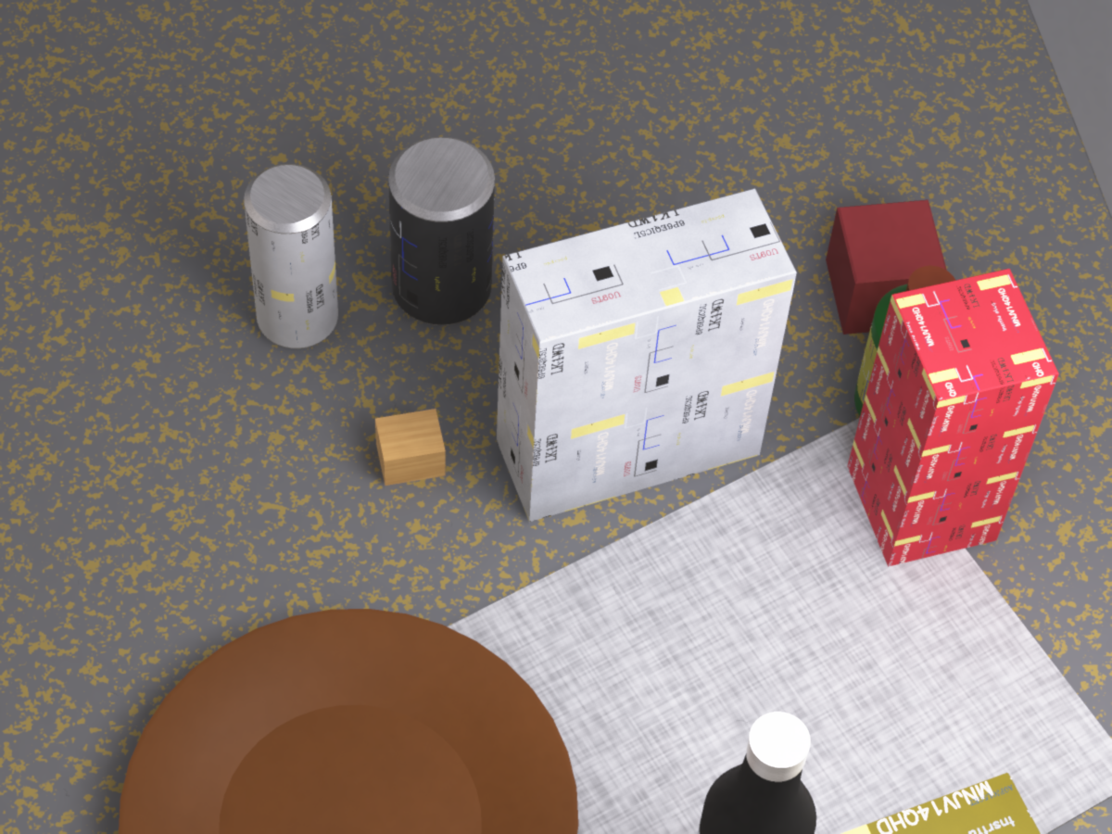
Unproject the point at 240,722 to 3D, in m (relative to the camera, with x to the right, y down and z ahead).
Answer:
(-0.186, 0.180, 1.498)

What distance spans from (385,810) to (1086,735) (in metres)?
0.421

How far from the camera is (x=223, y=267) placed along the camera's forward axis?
66.38 inches

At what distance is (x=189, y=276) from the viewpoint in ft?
5.515

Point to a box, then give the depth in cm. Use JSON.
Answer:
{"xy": [950, 415], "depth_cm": 143.6}

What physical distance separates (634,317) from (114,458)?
1.228 ft

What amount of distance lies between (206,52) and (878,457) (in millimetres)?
572

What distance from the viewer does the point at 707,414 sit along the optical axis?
1556mm

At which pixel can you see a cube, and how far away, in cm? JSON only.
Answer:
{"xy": [878, 256], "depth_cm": 163.6}

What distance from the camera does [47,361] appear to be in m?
1.641

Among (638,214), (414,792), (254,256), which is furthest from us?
(638,214)

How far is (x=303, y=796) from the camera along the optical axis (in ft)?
4.854

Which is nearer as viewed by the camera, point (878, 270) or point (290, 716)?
point (290, 716)

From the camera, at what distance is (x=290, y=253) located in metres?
1.560

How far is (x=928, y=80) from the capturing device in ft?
5.889

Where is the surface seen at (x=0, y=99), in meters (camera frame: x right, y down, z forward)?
(-0.383, -0.219, 1.754)

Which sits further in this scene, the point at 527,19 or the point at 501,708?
the point at 527,19

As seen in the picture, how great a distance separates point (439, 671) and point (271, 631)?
0.103m

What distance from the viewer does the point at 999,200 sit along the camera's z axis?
1.740m
